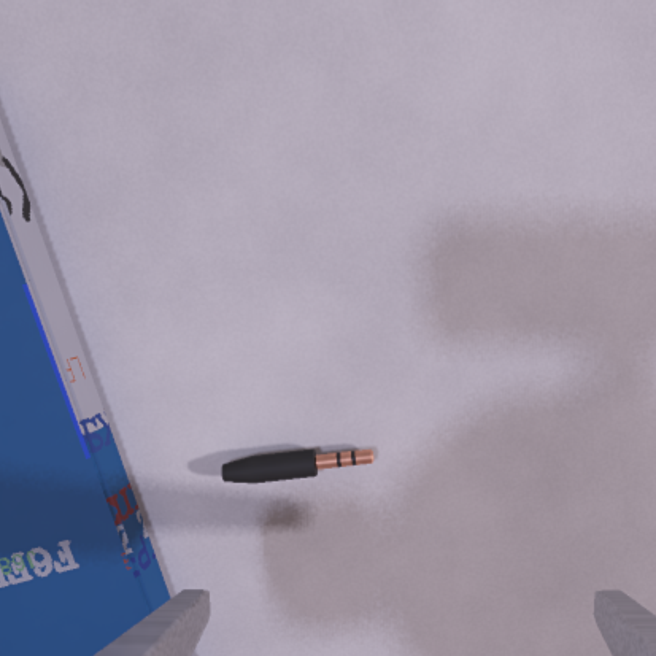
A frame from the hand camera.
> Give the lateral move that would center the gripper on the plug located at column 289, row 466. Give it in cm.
2.6 centimeters left.
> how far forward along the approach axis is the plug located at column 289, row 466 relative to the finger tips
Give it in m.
About 0.025 meters.
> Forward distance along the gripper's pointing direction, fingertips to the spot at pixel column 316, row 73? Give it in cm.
About 3.2 centimeters.
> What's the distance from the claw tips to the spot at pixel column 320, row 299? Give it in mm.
About 68 millimeters.
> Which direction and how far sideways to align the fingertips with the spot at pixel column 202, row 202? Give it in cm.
4.5 centimeters left.
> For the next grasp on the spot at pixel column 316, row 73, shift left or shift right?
Left.
